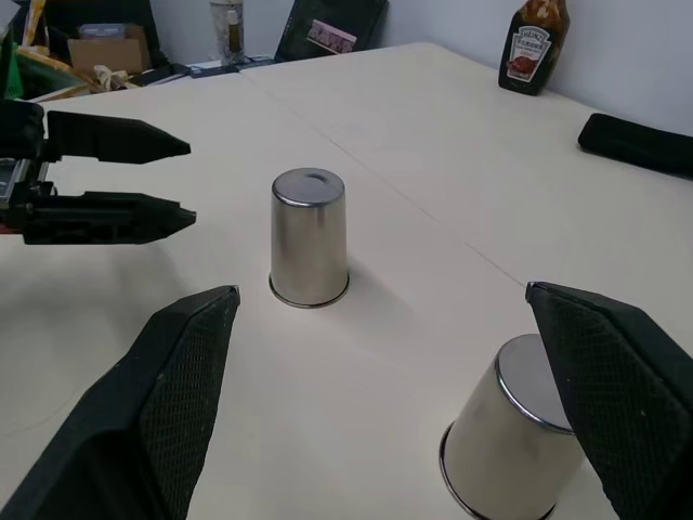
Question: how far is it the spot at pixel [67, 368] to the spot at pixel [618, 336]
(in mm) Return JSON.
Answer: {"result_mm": 281}

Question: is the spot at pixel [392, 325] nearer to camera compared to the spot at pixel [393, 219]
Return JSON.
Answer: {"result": true}

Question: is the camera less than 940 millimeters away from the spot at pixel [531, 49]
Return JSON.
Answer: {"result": true}

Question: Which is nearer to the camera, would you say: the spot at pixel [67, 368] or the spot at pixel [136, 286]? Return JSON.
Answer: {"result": "spot at pixel [67, 368]"}

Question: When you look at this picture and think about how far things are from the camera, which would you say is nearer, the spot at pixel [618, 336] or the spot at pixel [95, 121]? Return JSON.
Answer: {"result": "spot at pixel [618, 336]"}

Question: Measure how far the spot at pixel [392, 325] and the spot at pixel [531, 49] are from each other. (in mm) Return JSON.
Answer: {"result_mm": 563}

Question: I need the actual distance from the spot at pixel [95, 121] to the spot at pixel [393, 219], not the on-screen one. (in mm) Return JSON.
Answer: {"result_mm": 243}

